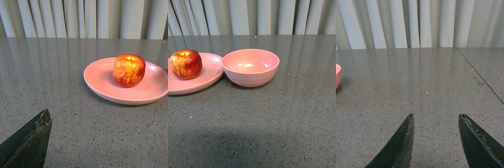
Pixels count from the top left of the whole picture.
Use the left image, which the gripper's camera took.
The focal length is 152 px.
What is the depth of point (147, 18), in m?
0.70
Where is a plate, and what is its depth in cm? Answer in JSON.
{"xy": [150, 90], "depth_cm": 32.7}
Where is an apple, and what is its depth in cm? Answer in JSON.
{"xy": [129, 70], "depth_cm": 29.9}
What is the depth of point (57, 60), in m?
0.48
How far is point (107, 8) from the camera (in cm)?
64.5
